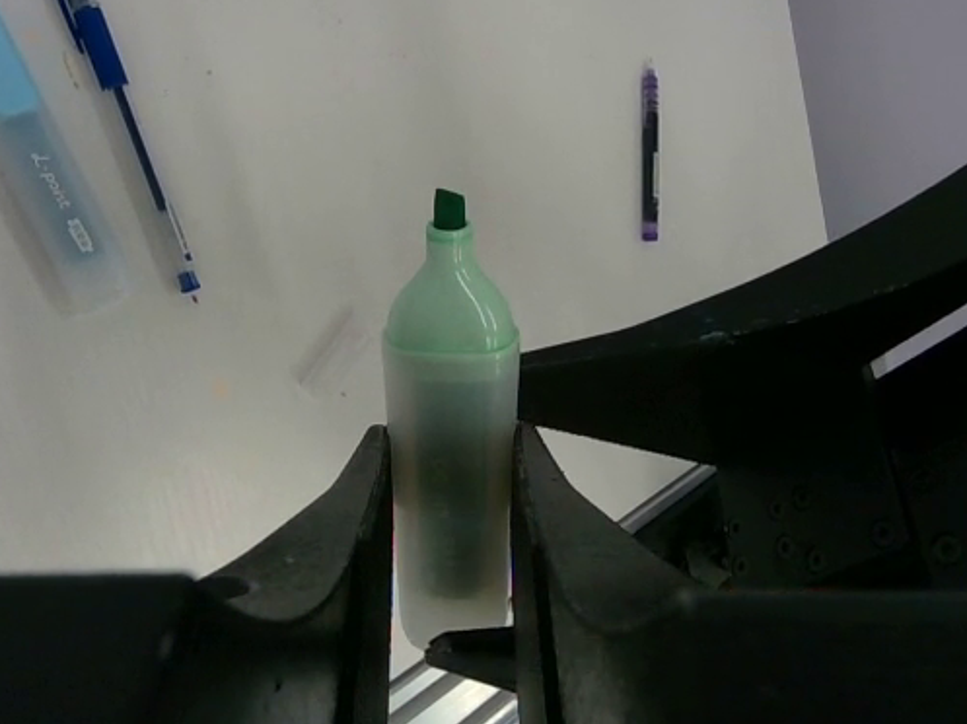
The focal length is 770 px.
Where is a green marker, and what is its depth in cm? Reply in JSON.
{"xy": [450, 343], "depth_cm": 12.4}
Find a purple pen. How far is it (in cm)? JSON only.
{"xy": [650, 148], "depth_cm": 50.6}
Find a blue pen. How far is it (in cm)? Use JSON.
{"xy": [119, 100], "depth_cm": 29.5}
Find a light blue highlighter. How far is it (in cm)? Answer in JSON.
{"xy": [16, 148], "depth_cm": 26.8}
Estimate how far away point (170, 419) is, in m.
0.311
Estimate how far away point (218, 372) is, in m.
0.324
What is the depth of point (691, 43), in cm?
54.8
